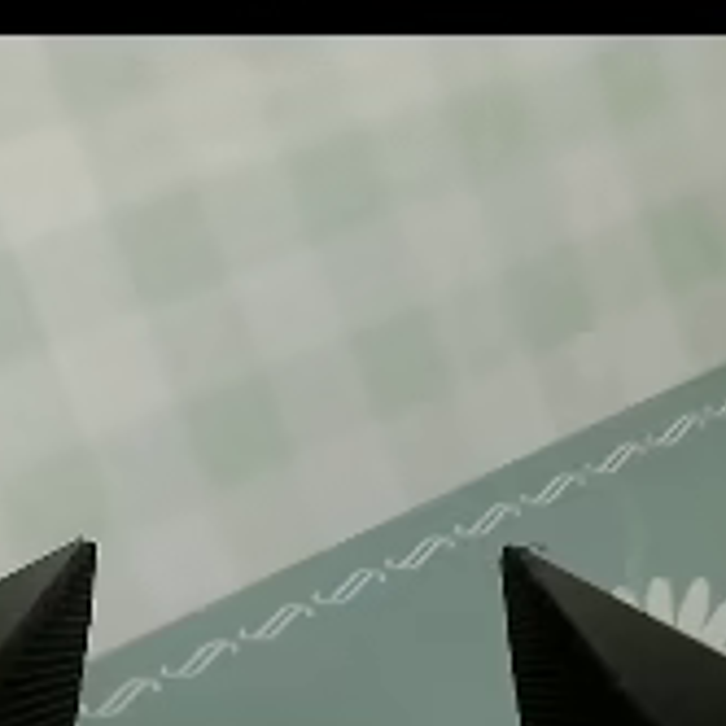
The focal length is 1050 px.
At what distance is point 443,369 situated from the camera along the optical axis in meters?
0.455

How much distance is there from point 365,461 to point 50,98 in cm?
19.1

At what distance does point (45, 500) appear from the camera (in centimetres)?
39.7

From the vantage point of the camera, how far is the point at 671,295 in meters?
0.495

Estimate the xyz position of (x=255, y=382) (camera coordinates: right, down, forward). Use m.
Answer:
(-0.044, 0.008, 0.427)

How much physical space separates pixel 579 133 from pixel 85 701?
32.2 centimetres

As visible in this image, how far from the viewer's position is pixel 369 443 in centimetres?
44.2

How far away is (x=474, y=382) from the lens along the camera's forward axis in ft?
1.508

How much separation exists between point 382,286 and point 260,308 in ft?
0.178

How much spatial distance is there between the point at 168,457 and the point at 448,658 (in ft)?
0.486

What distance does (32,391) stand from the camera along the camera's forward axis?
39.8 centimetres

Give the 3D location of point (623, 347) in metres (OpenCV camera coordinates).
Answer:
(0.118, -0.007, 0.486)

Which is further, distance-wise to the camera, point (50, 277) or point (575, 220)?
point (575, 220)

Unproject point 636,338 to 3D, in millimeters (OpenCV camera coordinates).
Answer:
(125, -11, 488)

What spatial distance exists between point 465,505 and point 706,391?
133 mm

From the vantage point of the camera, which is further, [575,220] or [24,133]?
[575,220]

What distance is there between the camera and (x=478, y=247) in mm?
464

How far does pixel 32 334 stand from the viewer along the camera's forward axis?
0.399 m

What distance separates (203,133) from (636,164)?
20.1 cm

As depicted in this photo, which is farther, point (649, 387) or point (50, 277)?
point (649, 387)

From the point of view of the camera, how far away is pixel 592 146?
484mm
